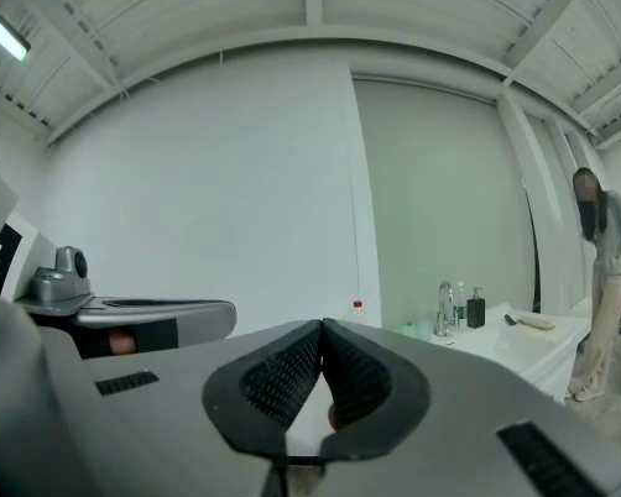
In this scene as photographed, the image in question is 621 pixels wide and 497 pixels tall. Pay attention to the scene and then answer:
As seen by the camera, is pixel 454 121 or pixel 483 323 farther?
pixel 454 121

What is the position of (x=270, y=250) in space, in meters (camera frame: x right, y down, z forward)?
(-0.189, 0.010, 0.876)

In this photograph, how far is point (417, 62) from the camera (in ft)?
3.118

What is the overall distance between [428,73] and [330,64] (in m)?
0.923

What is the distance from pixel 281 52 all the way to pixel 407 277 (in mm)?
1871

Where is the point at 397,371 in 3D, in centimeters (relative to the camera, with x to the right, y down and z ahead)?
(2.9, 4.3, 5.6)

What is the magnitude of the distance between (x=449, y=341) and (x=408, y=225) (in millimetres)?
686

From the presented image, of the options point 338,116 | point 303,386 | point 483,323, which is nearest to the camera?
point 303,386

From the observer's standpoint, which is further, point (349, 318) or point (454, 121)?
point (454, 121)

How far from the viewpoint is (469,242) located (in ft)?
3.444

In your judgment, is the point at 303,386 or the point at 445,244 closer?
the point at 303,386

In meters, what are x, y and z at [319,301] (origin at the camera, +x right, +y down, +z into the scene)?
(0.041, 0.241, 0.850)

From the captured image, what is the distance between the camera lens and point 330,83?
3.061ft

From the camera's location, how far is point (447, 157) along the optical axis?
1.091 m

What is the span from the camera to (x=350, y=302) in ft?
2.762

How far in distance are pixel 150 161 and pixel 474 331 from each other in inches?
83.42

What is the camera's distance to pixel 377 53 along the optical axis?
95.6 centimetres

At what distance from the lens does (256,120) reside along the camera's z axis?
93.3 centimetres

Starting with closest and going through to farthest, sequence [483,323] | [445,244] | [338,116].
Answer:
[483,323]
[338,116]
[445,244]

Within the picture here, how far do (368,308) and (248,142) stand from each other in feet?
3.515

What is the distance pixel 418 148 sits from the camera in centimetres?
110.0

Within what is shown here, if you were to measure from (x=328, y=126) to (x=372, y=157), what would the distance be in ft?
1.258

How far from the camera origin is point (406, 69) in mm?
1036
